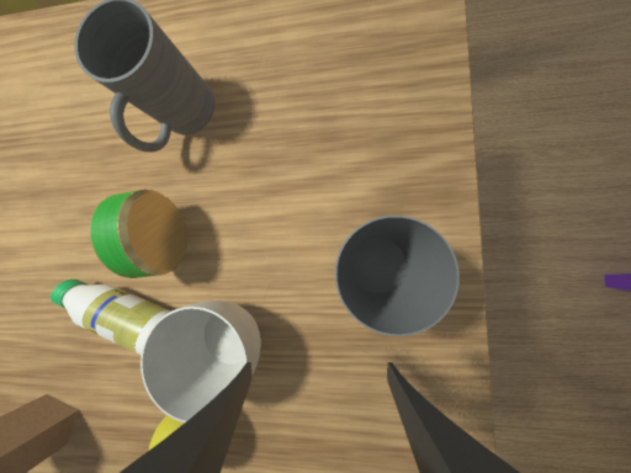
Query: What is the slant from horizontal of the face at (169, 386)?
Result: 87 degrees
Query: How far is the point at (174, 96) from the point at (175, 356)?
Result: 0.254 m
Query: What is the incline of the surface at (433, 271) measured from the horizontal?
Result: 84 degrees
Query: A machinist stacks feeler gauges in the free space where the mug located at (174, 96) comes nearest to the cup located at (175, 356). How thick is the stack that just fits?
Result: 0.161 m
